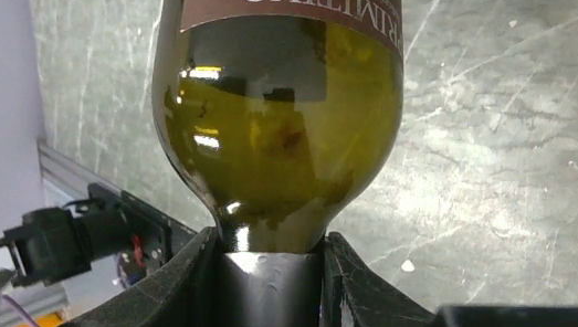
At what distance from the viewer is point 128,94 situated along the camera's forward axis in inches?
23.05

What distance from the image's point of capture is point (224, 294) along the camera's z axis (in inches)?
3.49

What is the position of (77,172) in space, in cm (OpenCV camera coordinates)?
(-32.0, 1.5, 72.7)

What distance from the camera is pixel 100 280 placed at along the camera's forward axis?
726 millimetres

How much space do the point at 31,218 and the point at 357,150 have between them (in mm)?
527

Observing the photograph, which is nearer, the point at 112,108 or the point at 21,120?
the point at 112,108

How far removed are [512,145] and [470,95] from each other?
1.57 inches

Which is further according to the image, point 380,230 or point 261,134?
point 380,230

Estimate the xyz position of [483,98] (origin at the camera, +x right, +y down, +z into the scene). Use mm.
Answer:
(119, -40, 294)

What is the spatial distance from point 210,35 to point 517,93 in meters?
0.225

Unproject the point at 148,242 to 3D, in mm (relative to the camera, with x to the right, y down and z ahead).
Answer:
(-179, 101, 610)

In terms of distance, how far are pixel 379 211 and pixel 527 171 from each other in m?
0.114

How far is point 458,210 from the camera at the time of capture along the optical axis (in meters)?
0.319

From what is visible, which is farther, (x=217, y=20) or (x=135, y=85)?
(x=135, y=85)

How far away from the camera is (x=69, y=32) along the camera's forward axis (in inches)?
26.06

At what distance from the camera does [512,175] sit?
0.952 feet

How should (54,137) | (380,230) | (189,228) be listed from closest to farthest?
(380,230) < (189,228) < (54,137)

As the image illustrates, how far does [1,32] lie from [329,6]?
0.776 m

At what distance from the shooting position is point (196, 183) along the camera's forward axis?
0.412 feet

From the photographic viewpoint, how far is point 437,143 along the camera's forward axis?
32.1 centimetres

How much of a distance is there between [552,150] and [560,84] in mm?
37

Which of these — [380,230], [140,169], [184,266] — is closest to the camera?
[184,266]

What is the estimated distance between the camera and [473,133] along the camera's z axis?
0.302 m
